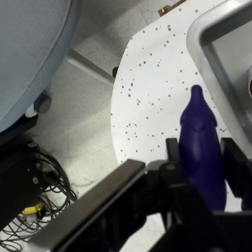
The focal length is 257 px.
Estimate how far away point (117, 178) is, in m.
0.112
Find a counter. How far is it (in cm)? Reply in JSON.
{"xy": [142, 119], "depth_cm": 33.9}
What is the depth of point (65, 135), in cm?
102.0
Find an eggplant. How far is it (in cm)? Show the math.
Location: (199, 146)
Endpoints: (179, 152), (220, 146)
Span in the image = √((220 − 179)² + (152 − 146)²) = 41 px
True span ≈ 2.4 cm
Depth = focal length × true span ÷ span in the image = 257 × 2.4 ÷ 41 = 15.0 cm
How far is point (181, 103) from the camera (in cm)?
32.0
